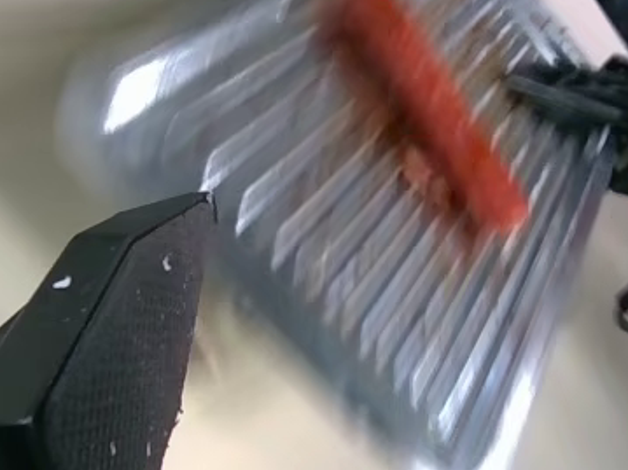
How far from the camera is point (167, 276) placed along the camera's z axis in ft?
0.285

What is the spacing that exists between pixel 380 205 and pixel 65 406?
0.160 metres

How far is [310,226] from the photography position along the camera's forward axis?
197 millimetres

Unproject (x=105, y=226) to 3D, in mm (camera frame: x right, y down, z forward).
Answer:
(-24, -1, 85)

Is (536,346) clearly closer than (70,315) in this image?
No

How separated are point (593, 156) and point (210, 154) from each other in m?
0.179

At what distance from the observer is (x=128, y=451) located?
7.6cm

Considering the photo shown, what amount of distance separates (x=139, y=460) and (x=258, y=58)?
6.08 inches

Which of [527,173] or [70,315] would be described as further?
[527,173]

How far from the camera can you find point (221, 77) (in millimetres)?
200

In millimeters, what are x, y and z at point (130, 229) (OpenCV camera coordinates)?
(-21, -1, 83)

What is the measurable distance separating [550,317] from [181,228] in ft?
0.557

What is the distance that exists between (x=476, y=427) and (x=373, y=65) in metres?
0.119

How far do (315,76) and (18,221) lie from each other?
102 millimetres

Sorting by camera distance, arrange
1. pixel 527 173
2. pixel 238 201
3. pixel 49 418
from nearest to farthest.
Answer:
pixel 49 418 → pixel 238 201 → pixel 527 173

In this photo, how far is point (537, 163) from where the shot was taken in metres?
0.267

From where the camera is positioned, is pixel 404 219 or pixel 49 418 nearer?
pixel 49 418

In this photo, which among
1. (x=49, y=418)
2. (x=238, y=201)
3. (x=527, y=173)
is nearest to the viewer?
(x=49, y=418)

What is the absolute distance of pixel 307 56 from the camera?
0.224 meters

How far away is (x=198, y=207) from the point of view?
0.320ft

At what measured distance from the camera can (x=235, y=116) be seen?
19.8cm

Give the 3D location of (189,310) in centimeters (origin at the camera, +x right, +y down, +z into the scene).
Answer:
(-1.6, 1.0, 9.5)

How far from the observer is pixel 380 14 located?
8.93 inches
